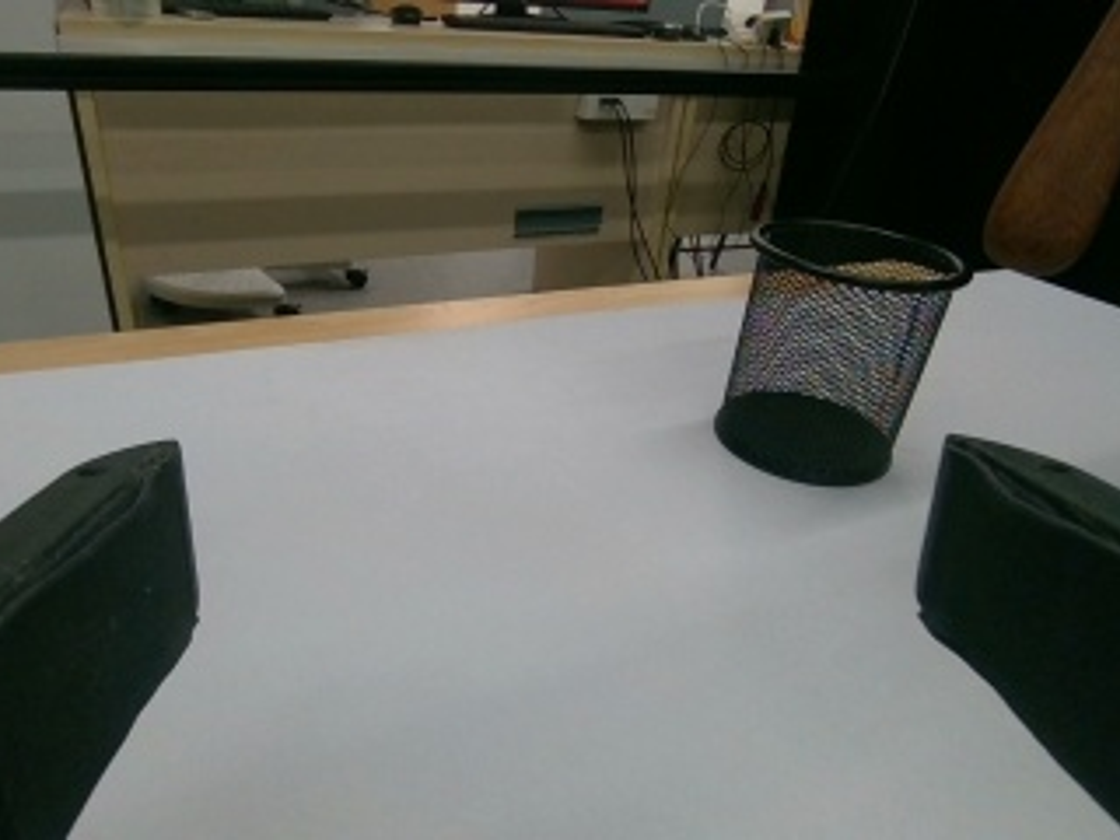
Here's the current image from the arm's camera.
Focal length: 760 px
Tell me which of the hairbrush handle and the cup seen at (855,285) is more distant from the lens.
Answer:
the cup
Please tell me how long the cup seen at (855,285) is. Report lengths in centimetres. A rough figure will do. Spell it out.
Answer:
twelve centimetres
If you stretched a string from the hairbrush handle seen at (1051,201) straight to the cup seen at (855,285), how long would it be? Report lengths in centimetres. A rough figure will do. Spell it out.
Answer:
seven centimetres
